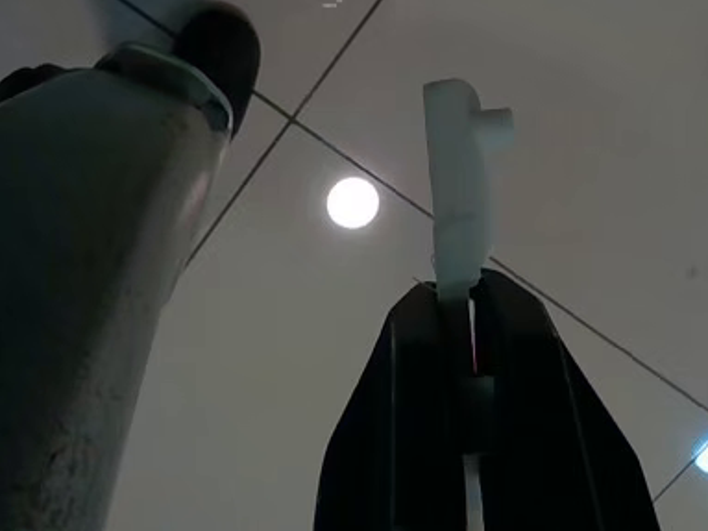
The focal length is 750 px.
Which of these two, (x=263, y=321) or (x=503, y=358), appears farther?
(x=263, y=321)

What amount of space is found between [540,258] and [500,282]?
2.011 feet

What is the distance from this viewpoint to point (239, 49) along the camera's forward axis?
557mm

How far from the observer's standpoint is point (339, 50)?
1.993ft

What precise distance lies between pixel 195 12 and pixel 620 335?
49.7 centimetres

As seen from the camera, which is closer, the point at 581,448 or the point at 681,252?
the point at 581,448

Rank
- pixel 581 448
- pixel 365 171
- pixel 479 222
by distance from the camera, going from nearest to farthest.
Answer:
pixel 581 448 → pixel 479 222 → pixel 365 171

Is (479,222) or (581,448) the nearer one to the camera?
(581,448)

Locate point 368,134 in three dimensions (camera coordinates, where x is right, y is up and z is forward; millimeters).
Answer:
(13, 113, 631)

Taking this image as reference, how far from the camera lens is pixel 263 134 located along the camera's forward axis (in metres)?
0.627

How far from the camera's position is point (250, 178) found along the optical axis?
640mm

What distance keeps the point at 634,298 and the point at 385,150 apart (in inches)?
11.52

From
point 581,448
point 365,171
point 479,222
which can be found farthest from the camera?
point 365,171

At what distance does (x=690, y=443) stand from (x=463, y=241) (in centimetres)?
78.4

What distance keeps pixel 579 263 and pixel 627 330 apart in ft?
0.308

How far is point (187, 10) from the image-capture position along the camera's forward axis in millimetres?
587

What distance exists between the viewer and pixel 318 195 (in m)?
0.650

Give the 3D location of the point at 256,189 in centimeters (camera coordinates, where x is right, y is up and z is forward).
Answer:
(-8.3, 6.6, 64.4)

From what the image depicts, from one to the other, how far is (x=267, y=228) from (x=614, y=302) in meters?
0.341

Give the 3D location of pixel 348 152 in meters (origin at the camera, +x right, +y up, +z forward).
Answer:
(-0.004, 0.097, 0.636)

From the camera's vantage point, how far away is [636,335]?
73.5cm

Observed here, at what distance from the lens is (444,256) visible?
0.100 m

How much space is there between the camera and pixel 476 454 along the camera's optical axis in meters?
0.082
